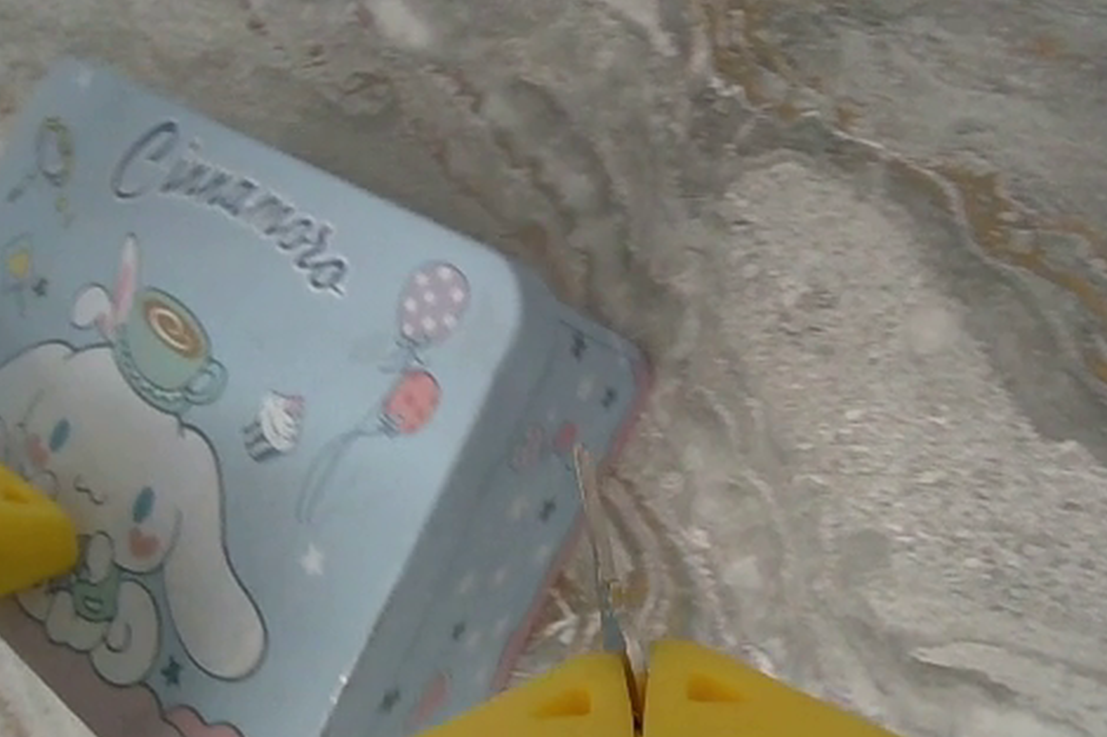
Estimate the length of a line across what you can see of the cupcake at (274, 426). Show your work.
Physical span ≈ 1.3 cm
Opposite edges: (274, 394), (274, 455)
Span in pixels = 455 - 394 = 61 px
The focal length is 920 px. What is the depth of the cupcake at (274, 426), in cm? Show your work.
Distance from the camera = focal length · physical span / span in pixels = 920 · 1.3 / 61 = 19.6 cm
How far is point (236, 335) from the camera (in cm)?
19.8
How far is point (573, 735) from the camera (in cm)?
7.3
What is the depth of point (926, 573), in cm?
20.7
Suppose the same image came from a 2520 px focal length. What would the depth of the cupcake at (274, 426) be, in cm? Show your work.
Distance from the camera = focal length · physical span / span in pixels = 2520 · 1.3 / 61 = 53.7 cm
